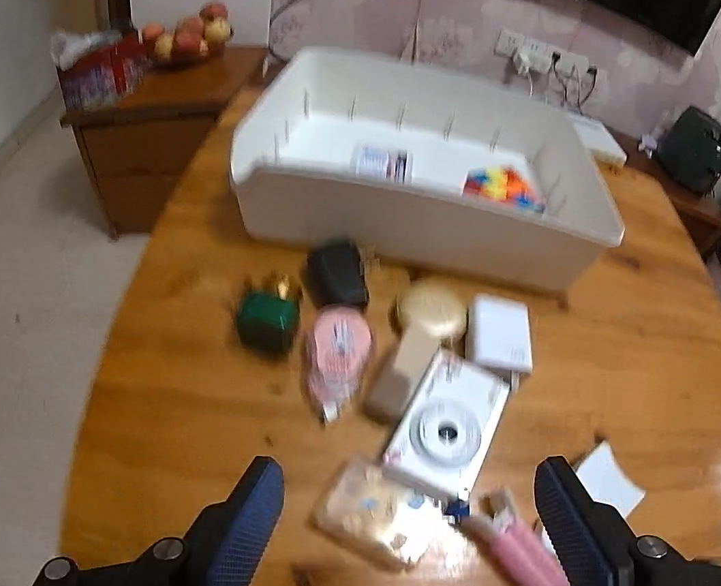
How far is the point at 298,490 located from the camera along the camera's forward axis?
22.3cm

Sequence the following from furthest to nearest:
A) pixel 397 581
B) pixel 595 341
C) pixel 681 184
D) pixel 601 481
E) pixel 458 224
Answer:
pixel 681 184
pixel 595 341
pixel 458 224
pixel 601 481
pixel 397 581

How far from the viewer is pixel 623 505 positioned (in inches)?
8.28

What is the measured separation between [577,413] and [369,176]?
0.227 m

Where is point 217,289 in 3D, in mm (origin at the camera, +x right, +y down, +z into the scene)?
(-108, -5, 305)

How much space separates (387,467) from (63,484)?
0.935m

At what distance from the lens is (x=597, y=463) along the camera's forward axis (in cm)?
22.7

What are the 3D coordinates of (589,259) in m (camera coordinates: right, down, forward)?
(0.178, -0.031, 0.294)

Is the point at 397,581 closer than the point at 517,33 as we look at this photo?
Yes

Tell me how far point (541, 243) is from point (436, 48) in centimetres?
118.2

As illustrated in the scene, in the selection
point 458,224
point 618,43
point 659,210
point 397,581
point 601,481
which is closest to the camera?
point 397,581

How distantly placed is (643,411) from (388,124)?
1.339 feet

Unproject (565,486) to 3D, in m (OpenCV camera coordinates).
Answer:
(0.048, 0.045, 0.083)

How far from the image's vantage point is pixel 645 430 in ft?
0.883

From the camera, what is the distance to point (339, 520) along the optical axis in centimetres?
19.1

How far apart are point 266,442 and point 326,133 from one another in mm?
342

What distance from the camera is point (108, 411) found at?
9.30 inches

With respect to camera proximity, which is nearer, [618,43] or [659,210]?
[659,210]

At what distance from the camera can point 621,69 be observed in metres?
1.125

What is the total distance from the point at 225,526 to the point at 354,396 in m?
0.187

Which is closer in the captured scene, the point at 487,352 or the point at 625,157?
the point at 487,352

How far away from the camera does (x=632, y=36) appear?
1.009 m

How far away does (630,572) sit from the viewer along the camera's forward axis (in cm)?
5.2
